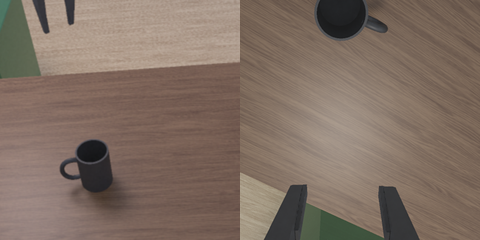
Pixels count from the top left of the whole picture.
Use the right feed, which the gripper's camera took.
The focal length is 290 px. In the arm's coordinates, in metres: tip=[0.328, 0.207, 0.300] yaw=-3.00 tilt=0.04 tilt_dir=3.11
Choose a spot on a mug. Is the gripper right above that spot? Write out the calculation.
Mug: pixel (344, 12)
Going straight down, the gripper lands at: (337, 37)
Gap right in the image ~ 0.010 m
Gap up in the image ~ 0.038 m
Image right, in the arm's axes = (cos(yaw), sin(yaw)) = (cos(-3.00), sin(-3.00)) = (-0.990, -0.141)
Image up, in the arm's axes = (-sin(yaw), cos(yaw)) = (0.141, -0.990)
Move = gap right * image right + gap up * image up = 0.010 * (-0.990, -0.141) + 0.038 * (0.141, -0.990) = (-0.005, -0.039) m
New position = tip + move = (0.328, 0.207) + (-0.005, -0.039) = (0.323, 0.168) m
Length of the move = sqrt((-0.005)**2 + (-0.039)**2) = 0.039 m
Lined up (within 0.02 m)? 0.039 >= 0.02, so no
